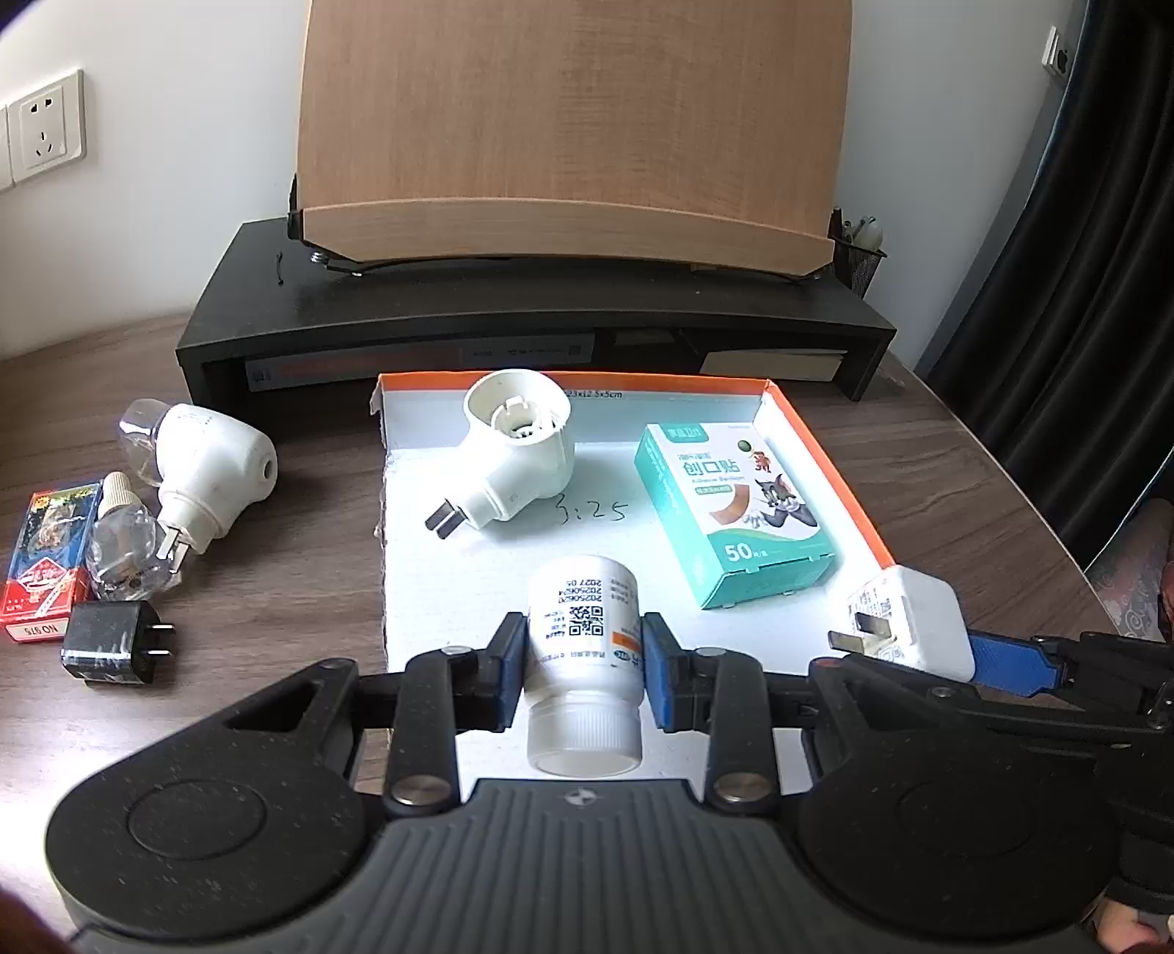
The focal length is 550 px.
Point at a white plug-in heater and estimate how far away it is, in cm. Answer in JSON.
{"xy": [518, 459], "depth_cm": 23.1}
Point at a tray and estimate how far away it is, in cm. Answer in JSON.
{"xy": [830, 470], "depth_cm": 26.6}
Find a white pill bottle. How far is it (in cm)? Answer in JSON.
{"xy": [584, 646], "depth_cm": 12.8}
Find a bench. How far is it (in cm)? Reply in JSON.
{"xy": [294, 573], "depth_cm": 22.5}
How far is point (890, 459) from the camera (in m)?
0.372
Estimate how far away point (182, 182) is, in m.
0.288
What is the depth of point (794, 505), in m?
0.263
